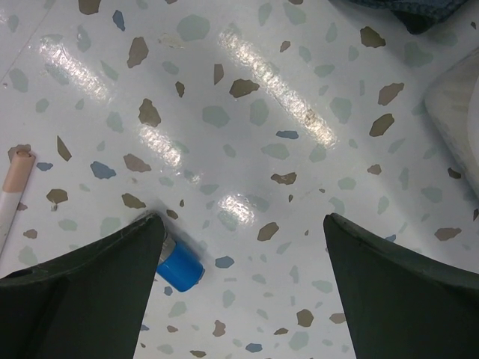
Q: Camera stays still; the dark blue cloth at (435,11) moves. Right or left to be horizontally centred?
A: left
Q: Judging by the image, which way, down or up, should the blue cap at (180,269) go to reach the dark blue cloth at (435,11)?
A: up
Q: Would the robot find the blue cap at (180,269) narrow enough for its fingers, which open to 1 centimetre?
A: no
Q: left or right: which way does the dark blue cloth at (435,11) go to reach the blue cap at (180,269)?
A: left
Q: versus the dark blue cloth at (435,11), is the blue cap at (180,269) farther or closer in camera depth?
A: farther
